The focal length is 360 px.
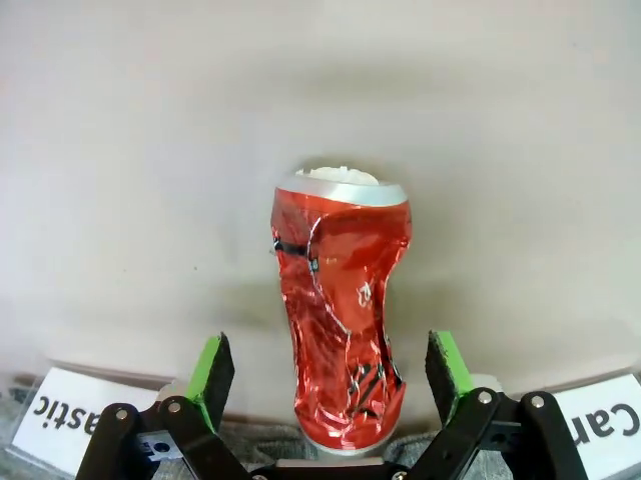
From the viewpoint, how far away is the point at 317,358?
0.15 metres

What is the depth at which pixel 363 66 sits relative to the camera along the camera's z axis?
0.15m

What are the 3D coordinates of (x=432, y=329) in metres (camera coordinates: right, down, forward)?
(0.060, 0.045, 0.186)

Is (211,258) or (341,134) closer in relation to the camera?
(341,134)

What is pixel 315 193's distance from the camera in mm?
128

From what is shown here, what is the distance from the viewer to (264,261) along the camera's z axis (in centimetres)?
18.1

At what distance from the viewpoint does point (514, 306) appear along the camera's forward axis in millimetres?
179

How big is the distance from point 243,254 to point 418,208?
89mm

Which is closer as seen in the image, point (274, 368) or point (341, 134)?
point (341, 134)

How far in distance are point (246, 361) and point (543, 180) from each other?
7.52 inches

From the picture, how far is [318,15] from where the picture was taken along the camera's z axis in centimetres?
14.4

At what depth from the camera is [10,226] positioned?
18.8cm

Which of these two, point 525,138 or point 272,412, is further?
point 272,412

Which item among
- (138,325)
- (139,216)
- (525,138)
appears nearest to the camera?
(525,138)

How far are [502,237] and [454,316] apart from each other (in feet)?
0.16

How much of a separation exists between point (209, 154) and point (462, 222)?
5.04 inches

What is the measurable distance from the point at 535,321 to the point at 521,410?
4.60 inches

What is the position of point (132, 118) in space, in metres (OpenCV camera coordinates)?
(-0.099, -0.067, 0.163)

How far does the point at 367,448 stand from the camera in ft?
0.51

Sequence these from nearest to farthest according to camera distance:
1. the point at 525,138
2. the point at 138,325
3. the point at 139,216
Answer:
the point at 525,138, the point at 139,216, the point at 138,325

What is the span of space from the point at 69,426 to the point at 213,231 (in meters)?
0.17

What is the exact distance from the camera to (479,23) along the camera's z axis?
13.9 cm

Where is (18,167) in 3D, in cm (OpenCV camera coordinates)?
(-20.1, -5.3, 17.5)
